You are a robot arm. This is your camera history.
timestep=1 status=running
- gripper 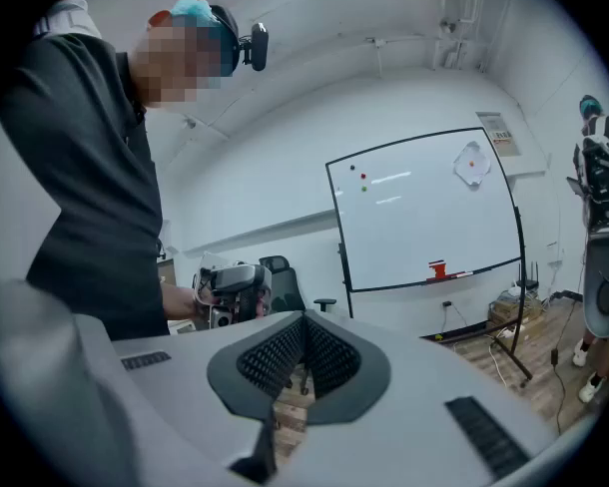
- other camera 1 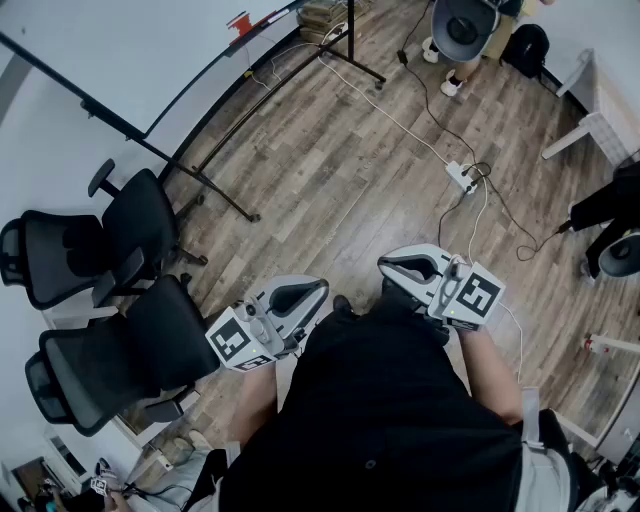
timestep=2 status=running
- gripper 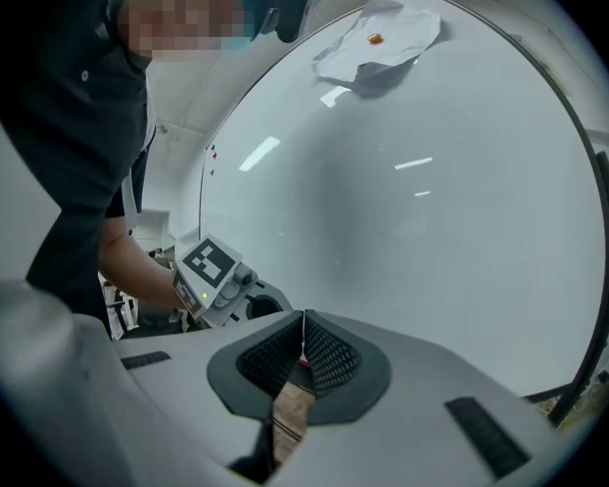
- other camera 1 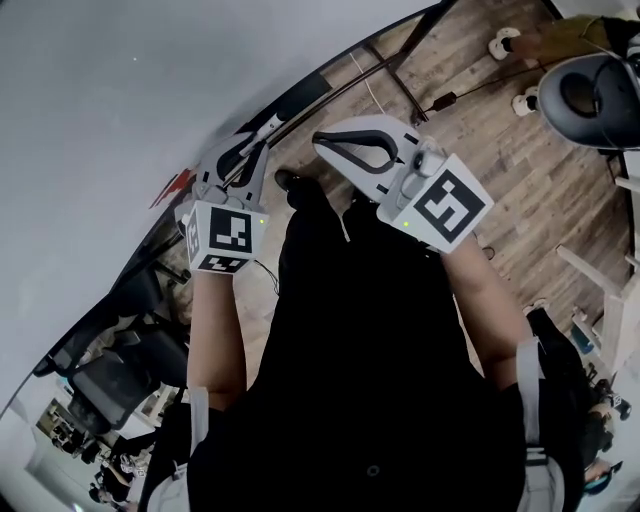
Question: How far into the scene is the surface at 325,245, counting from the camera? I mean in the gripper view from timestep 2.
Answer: 0.23 meters.

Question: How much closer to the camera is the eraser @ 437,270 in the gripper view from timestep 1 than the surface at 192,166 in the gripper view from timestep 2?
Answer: 1.53 meters.

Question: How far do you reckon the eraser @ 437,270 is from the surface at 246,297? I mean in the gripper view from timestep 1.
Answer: 1.01 meters.

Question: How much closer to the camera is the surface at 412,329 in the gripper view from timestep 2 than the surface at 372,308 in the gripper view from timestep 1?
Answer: 1.18 meters.

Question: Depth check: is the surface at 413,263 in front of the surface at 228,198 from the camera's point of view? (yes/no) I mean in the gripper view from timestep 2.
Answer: Yes.

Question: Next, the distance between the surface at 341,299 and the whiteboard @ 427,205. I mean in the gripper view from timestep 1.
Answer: 1.16 meters.

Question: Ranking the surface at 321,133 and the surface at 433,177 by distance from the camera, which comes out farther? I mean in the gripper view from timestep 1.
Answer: The surface at 321,133.

